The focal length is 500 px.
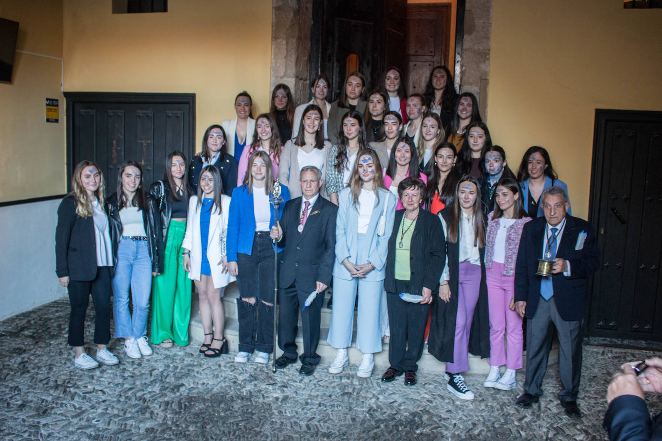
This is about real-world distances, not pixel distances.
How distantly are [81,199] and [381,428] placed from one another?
126 inches

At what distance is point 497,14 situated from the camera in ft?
19.0

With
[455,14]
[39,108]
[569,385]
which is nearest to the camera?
[569,385]

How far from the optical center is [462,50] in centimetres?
587

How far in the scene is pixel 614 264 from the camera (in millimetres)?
5922

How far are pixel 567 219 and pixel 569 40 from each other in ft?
8.85

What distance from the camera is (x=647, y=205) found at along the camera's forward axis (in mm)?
5820

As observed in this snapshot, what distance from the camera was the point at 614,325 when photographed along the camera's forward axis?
19.6ft

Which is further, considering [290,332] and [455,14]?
[455,14]

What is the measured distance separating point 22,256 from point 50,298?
2.47ft

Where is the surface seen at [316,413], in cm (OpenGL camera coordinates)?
(-11, -150, -391)

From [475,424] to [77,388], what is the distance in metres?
3.24

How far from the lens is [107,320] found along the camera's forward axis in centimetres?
471

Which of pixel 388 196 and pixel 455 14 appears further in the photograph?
pixel 455 14

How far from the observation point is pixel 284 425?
3.72 meters

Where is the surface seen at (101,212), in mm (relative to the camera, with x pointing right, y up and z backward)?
(-2110, 78, -4641)

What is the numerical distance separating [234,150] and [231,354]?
2.35m

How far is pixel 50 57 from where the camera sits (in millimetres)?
6648

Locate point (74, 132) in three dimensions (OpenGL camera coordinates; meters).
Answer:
(-3.59, 1.23, -7.04)

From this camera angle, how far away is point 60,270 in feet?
14.4

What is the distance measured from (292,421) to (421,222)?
75.1 inches

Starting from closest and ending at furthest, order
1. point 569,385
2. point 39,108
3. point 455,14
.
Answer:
point 569,385, point 39,108, point 455,14

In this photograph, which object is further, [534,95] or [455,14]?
[455,14]
